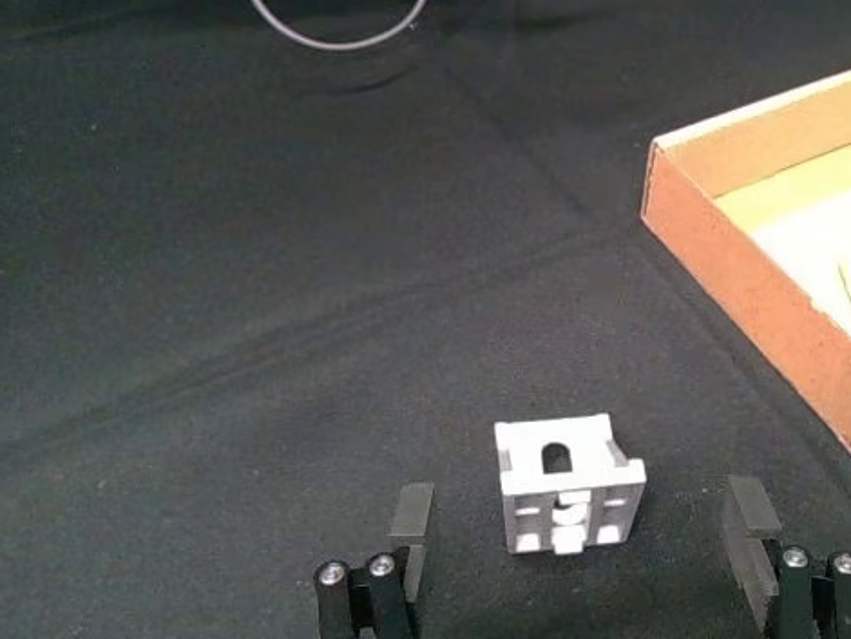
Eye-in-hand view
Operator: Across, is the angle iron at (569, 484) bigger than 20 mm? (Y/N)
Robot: Y
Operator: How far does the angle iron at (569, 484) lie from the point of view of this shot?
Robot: Around 17.0 cm.
